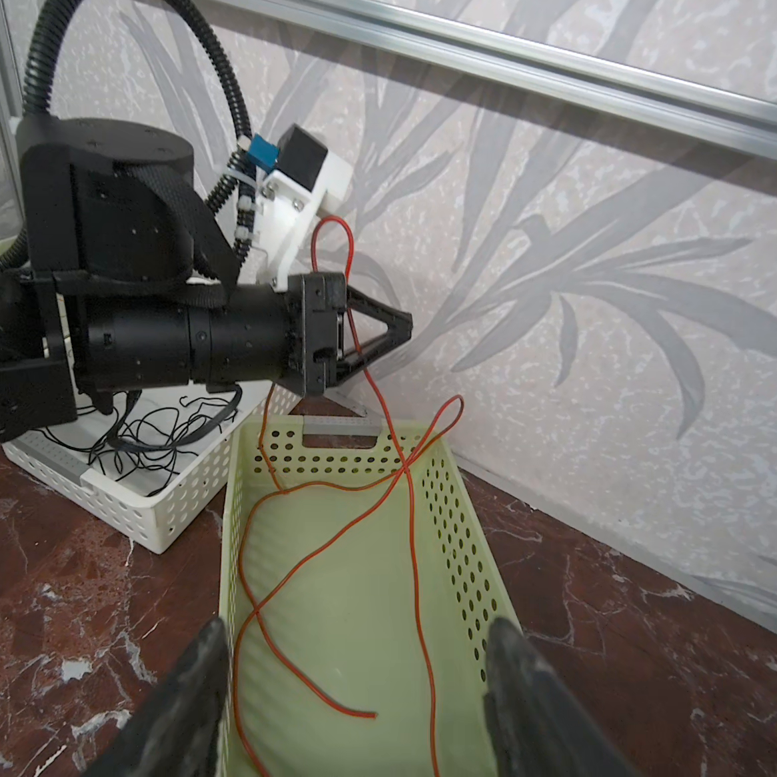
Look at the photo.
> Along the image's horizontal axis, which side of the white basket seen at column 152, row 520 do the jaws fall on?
right
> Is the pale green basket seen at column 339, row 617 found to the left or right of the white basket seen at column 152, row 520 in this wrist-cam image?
right
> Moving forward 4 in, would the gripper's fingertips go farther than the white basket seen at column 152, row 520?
No
